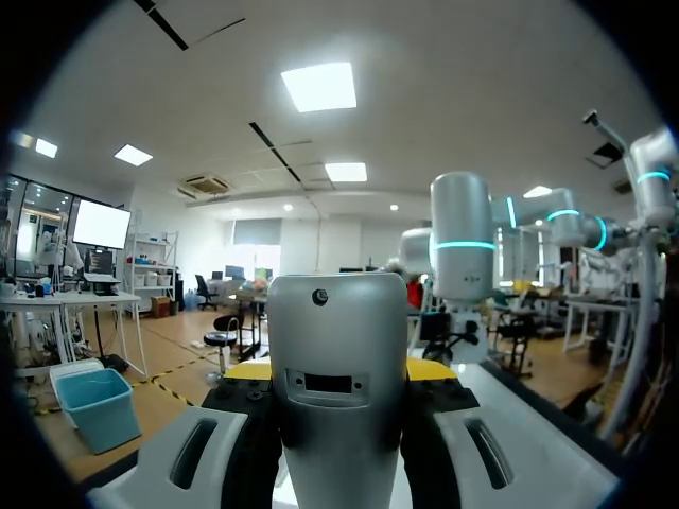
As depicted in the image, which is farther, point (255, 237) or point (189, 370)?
point (255, 237)

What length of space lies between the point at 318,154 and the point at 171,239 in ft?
12.57

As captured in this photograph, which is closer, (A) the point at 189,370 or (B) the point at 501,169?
(A) the point at 189,370

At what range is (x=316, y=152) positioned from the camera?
2.76 m

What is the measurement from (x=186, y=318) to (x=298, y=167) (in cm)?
346.1

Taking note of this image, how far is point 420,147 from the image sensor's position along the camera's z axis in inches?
97.56

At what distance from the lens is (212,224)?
203.52 inches

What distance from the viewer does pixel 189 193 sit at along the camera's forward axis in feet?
12.34

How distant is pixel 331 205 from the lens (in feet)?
15.35

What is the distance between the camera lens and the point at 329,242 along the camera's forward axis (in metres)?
5.22

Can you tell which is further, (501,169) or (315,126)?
(501,169)

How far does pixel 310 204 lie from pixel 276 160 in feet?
5.69

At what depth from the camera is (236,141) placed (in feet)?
7.57

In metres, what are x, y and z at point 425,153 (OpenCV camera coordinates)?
(1.071, -1.447, 2.589)

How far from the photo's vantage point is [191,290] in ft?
14.84

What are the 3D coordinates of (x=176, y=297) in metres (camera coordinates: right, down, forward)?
(-3.722, 0.775, 3.916)

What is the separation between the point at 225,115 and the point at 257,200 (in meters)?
2.68

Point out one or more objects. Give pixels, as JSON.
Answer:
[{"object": "inspection probe", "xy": [338, 351]}]
